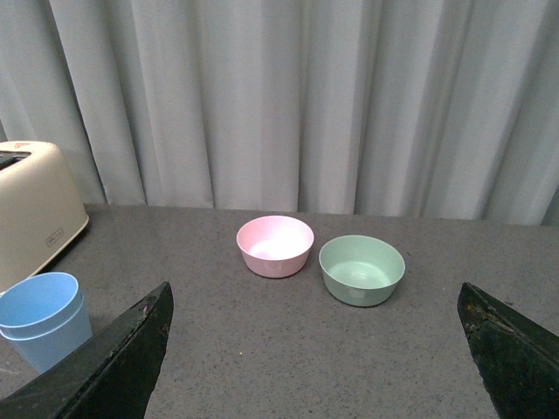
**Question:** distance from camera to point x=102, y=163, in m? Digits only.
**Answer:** 0.661

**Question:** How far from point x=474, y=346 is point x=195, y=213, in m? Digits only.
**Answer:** 0.644

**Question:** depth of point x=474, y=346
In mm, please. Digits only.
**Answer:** 92

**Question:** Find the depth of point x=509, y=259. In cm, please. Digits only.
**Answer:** 56.3

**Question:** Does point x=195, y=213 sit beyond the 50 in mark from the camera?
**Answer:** No.

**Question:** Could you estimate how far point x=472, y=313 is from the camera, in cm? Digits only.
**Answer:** 9.3

